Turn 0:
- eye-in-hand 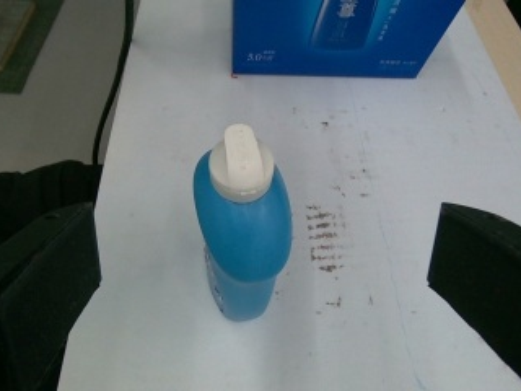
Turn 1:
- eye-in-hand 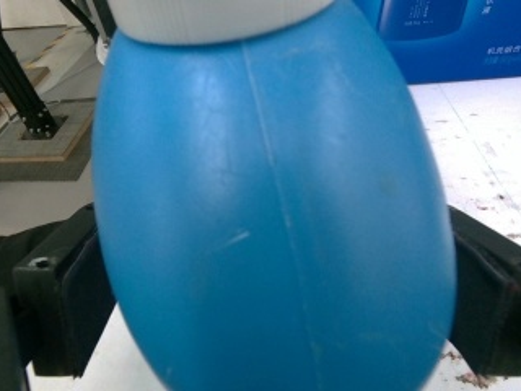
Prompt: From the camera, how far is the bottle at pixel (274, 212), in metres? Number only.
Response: 0.043

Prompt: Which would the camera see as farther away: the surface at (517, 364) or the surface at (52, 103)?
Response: surface at (52, 103)

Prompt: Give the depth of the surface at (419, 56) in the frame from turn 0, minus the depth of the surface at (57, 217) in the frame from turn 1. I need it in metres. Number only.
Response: -0.712

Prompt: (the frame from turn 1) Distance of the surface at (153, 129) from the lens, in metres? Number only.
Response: 0.043

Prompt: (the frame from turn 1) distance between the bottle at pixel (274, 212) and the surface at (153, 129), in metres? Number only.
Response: 0.018

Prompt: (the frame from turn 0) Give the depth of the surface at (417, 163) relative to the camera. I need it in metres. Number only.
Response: 0.420

